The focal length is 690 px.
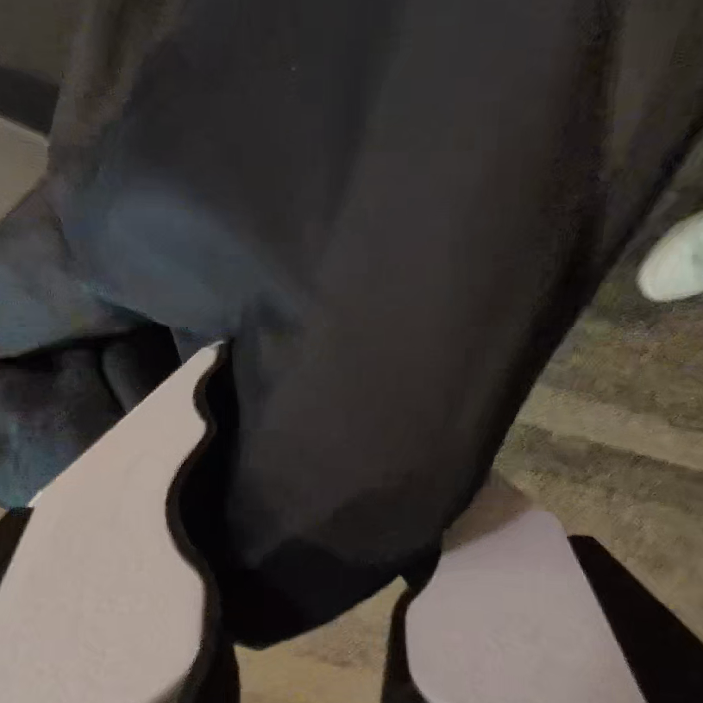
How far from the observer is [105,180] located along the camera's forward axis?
13.4cm

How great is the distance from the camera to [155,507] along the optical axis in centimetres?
9.3

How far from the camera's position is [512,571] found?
8.4 cm

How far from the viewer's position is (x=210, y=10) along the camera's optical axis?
10.5 centimetres

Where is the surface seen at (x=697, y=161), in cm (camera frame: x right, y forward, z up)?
(47.9, 104.1, 25.0)

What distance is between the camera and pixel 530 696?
68 mm

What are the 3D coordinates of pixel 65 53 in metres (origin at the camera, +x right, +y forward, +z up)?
(-0.202, 0.516, 0.201)

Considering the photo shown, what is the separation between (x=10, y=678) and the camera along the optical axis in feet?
0.219

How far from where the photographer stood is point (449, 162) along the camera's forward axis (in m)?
0.080

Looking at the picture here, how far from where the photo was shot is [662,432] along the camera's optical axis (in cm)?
111.2

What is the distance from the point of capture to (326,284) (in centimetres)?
8.7
